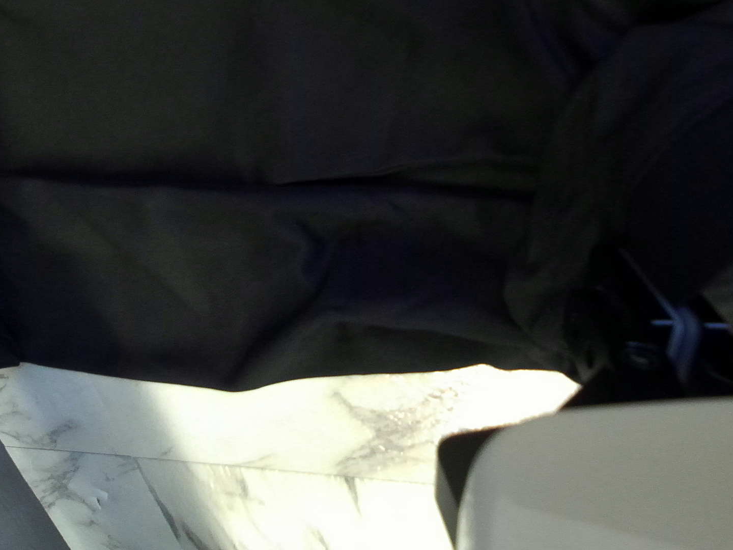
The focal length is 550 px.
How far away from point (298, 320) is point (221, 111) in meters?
0.089

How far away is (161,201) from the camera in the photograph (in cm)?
24.4

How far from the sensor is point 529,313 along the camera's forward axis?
0.583 ft

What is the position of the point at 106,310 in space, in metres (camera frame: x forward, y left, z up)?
(0.312, 0.143, -0.020)

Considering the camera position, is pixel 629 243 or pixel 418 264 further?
pixel 418 264

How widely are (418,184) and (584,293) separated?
8.3 centimetres

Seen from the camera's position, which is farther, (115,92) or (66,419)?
(66,419)

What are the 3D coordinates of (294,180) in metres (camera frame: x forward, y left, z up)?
(0.216, 0.027, 0.037)

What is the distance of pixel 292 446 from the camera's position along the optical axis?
30.6 cm

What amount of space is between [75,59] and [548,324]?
22.5cm

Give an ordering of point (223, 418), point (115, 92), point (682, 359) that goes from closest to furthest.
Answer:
1. point (682, 359)
2. point (115, 92)
3. point (223, 418)

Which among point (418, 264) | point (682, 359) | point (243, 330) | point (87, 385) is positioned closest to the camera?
point (682, 359)

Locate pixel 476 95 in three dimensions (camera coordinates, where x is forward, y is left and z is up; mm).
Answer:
(179, -36, 58)

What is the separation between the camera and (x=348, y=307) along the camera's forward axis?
210 millimetres

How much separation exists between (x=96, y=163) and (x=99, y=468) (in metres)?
0.253

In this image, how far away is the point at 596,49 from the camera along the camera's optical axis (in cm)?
14.7

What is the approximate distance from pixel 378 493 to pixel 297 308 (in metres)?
0.120

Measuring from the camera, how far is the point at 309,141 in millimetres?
209

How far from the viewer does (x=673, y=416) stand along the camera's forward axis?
0.073 m

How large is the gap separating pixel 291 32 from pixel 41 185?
0.157 metres

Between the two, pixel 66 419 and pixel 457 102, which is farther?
pixel 66 419

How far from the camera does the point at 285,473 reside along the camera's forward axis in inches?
12.57

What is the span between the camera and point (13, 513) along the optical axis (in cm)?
48.1
